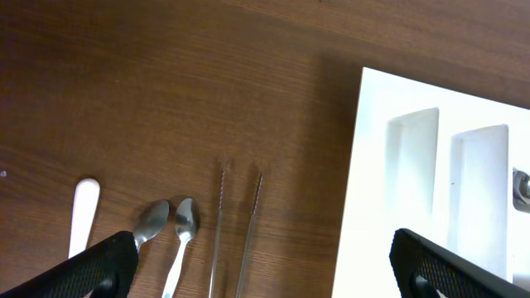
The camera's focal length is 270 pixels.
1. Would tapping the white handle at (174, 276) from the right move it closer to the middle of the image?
No
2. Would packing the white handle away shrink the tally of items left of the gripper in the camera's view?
Yes
